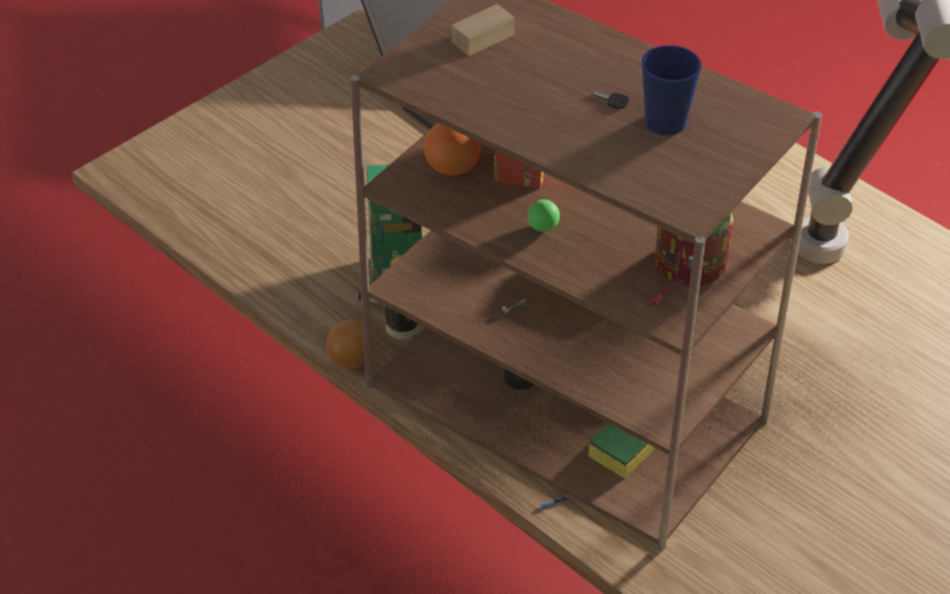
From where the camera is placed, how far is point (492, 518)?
3.361 meters

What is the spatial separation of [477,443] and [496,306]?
20.6 cm

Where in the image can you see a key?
(614,99)

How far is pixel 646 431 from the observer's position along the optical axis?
92.34 inches

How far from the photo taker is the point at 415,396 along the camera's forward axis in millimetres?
2630

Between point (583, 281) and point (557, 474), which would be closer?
point (583, 281)

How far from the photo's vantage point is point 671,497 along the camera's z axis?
93.57 inches

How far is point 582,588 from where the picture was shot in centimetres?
325.2

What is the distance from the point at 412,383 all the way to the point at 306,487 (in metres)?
0.825

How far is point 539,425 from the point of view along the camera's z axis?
2592 millimetres

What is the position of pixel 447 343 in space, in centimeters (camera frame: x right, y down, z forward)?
(-4.0, 6.7, 270.4)

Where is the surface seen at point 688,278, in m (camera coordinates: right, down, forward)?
(0.259, -0.023, 2.258)

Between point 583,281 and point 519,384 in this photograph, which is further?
point 519,384

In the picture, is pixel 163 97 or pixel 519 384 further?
pixel 163 97

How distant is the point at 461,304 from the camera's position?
2.505m

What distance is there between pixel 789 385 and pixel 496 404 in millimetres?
422

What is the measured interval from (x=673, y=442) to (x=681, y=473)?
24.1 centimetres

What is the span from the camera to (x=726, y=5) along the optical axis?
4484mm

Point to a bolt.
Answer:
(511,307)
